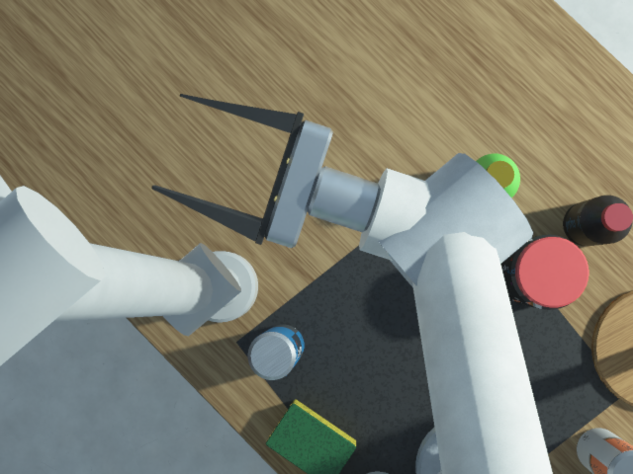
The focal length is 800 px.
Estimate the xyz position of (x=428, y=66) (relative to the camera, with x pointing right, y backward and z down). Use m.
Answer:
(0.142, -1.018, -0.216)

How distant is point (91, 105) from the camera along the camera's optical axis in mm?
1042

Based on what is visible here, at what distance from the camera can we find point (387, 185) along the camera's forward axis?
671 mm

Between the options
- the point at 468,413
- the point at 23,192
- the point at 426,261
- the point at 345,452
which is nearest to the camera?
the point at 23,192

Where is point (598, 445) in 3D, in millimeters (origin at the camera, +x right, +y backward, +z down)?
(322, -917, 239)

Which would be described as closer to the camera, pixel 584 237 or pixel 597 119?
pixel 584 237

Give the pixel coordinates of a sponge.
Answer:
(311, 441)

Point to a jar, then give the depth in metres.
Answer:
(546,273), 0.875 metres

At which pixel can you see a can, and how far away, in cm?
(276, 352), 88.0 cm

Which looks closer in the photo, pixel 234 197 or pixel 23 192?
pixel 23 192

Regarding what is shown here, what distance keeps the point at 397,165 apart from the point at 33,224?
665 mm

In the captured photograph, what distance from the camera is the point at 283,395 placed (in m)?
1.011

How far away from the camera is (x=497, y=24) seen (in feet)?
3.332

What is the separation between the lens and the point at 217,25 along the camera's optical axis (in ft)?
3.401

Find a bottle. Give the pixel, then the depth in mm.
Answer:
[597,221], 890 mm

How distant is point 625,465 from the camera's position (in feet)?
2.800

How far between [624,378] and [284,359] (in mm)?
421

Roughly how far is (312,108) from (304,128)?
1.160 feet

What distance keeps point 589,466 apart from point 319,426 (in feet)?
1.040

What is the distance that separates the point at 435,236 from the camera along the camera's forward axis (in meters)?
0.658

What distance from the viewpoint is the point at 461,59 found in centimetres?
101.6
